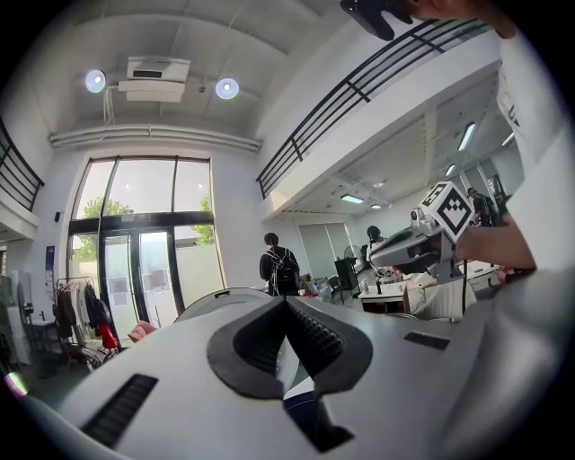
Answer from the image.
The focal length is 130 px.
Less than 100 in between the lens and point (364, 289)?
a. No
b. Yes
b
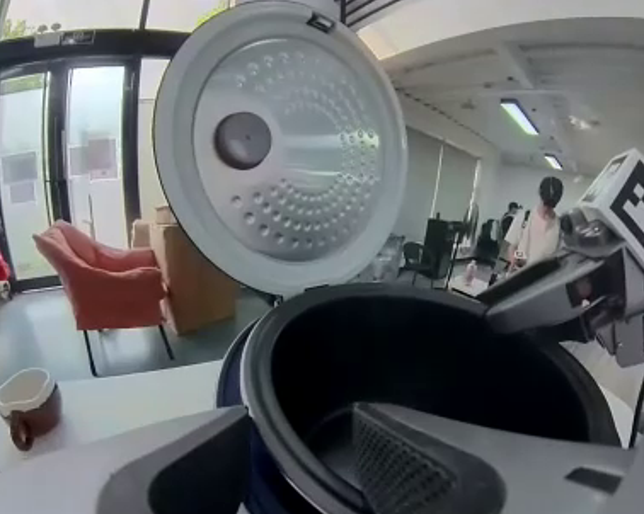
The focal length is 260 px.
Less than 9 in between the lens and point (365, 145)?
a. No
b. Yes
a
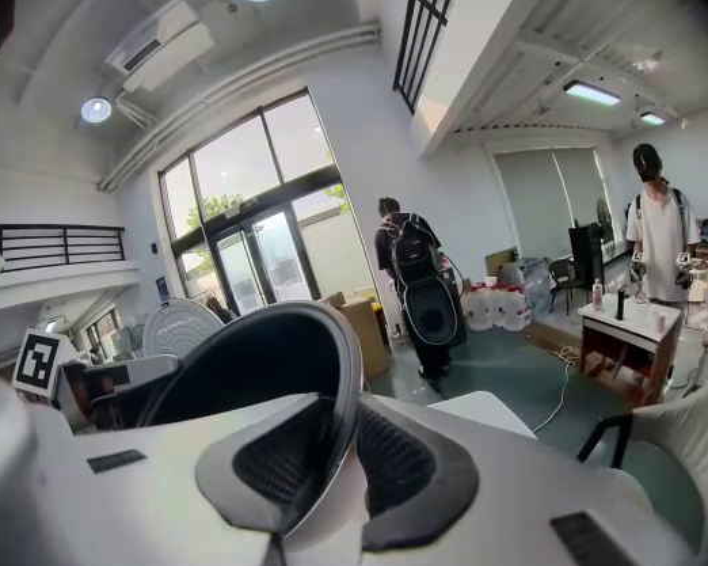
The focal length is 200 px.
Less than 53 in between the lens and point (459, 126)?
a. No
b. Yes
a
